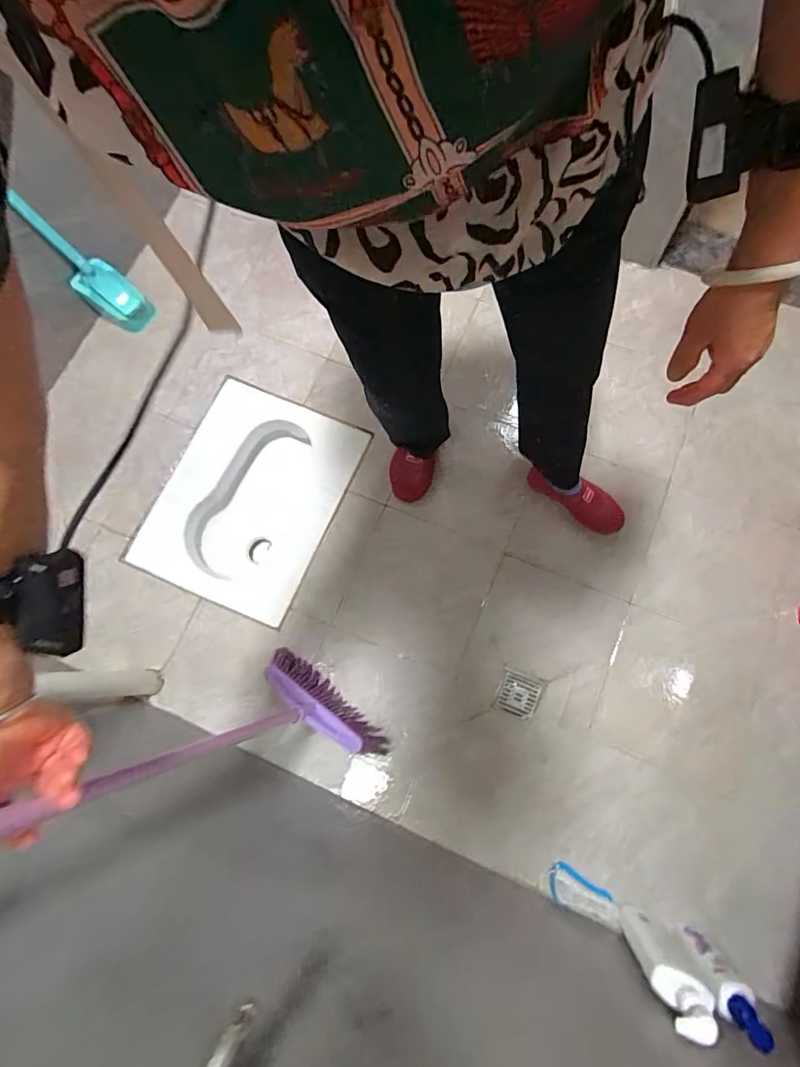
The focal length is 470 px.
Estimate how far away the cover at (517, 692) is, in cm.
104.5
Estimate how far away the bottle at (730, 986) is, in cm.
78.7
